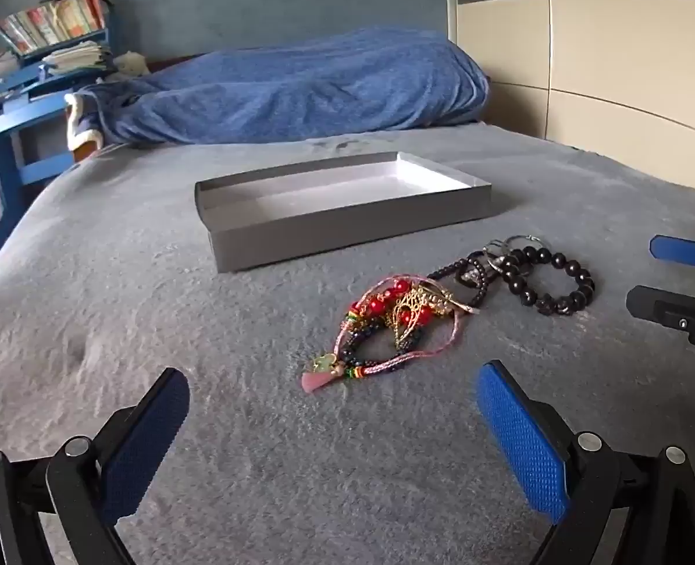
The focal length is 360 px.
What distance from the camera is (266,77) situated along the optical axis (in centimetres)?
105.3

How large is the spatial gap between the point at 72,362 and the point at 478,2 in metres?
2.307

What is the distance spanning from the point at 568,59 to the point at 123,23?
2.107 metres

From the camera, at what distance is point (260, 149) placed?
736 mm

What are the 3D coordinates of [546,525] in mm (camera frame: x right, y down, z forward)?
(77, 94, 99)

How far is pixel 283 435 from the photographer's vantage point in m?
0.149

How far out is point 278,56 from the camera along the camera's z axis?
42.62 inches

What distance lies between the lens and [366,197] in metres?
0.425

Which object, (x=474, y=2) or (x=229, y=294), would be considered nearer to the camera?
(x=229, y=294)

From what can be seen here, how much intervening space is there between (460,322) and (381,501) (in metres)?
0.128

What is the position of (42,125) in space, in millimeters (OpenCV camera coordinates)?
(-1571, -797, 1207)

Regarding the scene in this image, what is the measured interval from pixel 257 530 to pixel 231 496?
19 mm

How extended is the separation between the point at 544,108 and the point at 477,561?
5.971 feet

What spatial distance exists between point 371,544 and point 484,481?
0.052 meters

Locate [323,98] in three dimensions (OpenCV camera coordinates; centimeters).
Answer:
(-6.9, -55.6, 98.6)

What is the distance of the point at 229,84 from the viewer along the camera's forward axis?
3.181ft

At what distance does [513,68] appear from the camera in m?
1.468

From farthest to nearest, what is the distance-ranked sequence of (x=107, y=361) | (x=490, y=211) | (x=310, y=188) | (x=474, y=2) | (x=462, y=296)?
(x=474, y=2), (x=310, y=188), (x=490, y=211), (x=462, y=296), (x=107, y=361)

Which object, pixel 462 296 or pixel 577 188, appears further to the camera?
pixel 577 188

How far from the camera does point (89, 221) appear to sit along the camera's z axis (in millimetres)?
389

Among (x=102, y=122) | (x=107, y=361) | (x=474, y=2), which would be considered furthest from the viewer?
(x=474, y=2)

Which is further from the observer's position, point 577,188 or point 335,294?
point 577,188

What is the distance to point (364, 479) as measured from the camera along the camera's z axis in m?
0.128
